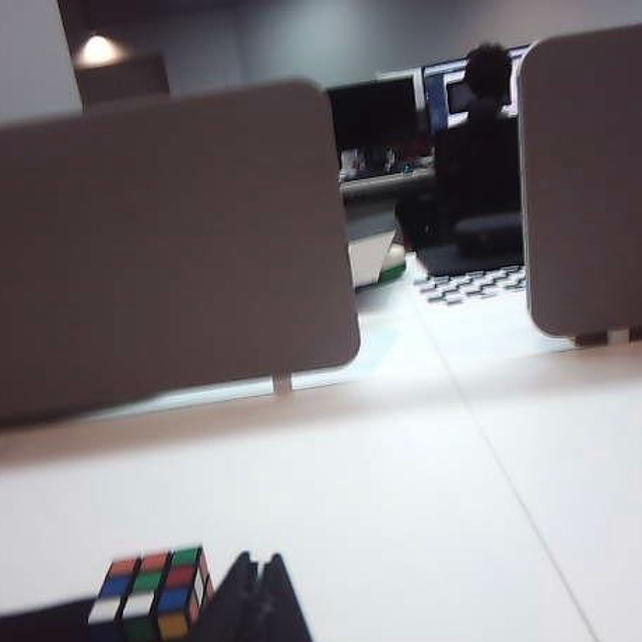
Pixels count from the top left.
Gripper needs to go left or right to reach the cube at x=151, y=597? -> left
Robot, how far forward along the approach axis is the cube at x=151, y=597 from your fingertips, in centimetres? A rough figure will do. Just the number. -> 16
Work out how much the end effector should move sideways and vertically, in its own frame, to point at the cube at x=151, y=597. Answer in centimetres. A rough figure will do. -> left by 9, down by 23
